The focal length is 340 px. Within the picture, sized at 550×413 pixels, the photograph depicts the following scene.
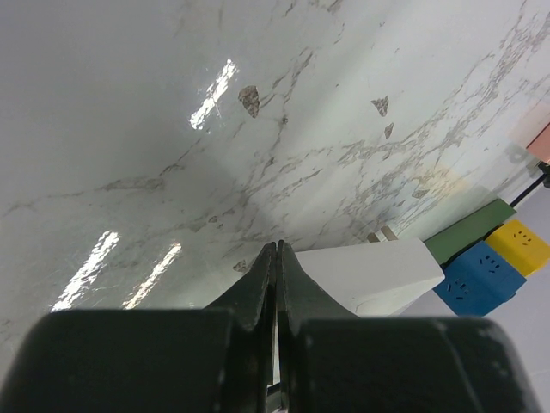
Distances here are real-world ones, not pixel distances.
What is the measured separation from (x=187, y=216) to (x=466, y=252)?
34.0 cm

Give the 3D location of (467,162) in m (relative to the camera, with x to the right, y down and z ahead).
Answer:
(0.143, -0.035, 0.253)

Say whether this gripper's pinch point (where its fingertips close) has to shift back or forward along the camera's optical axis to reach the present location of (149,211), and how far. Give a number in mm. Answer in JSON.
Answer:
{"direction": "back", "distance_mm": 51}

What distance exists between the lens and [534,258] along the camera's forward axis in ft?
1.25

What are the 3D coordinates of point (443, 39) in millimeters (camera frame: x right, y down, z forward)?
(61, -63, 125)

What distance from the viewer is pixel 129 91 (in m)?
0.07

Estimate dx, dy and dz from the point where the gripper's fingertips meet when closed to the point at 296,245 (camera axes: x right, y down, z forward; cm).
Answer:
(1.1, 0.1, 2.6)

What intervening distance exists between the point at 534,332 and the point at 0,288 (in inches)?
37.08

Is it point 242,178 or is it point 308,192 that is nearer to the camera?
point 242,178

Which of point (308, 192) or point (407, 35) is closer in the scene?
point (407, 35)

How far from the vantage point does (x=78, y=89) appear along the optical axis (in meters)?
0.07

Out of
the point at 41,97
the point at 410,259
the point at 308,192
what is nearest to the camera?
the point at 41,97

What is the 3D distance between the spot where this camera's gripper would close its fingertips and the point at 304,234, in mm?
27

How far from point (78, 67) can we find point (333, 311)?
72 millimetres

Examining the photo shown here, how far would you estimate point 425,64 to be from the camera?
0.424 feet

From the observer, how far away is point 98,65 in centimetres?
6.4

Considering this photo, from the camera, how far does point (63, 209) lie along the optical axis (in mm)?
81

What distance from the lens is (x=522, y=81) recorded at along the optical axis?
0.20 meters

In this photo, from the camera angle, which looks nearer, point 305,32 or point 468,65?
point 305,32

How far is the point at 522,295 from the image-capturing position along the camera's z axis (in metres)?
0.76

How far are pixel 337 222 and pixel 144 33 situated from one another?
14.0 cm

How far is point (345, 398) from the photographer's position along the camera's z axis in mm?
29

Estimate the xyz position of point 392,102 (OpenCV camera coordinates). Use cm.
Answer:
(4.5, -4.2, 13.4)

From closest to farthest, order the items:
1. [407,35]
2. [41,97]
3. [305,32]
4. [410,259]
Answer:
[41,97] → [305,32] → [407,35] → [410,259]

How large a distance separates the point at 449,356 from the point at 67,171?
0.08m

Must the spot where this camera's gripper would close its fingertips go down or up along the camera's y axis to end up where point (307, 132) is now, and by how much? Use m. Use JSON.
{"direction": "up", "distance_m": 0.044}
